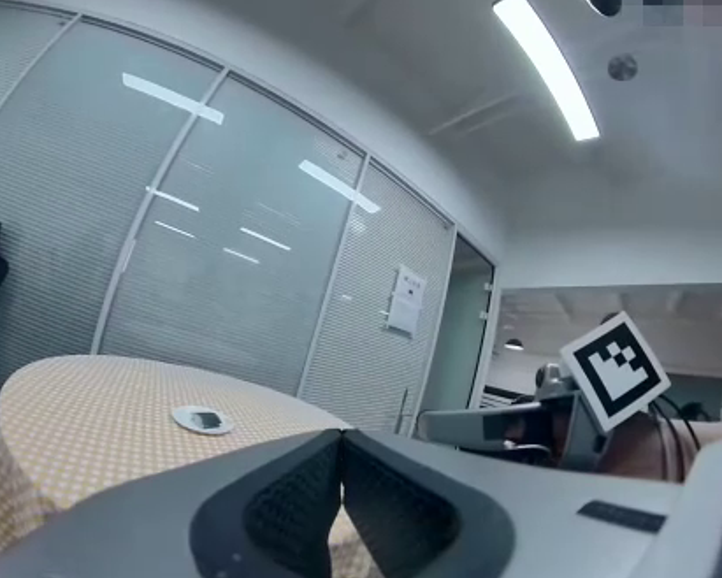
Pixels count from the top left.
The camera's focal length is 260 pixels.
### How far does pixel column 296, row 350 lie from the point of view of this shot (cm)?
143.8 centimeters.

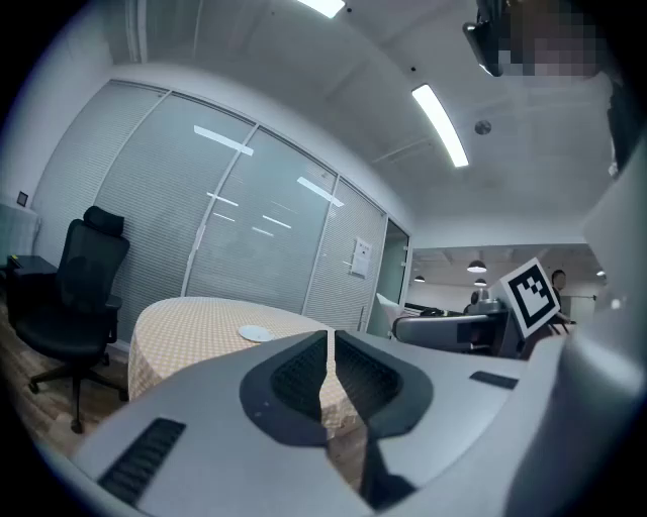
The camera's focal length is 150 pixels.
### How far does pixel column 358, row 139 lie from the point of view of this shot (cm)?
202.0 centimeters.

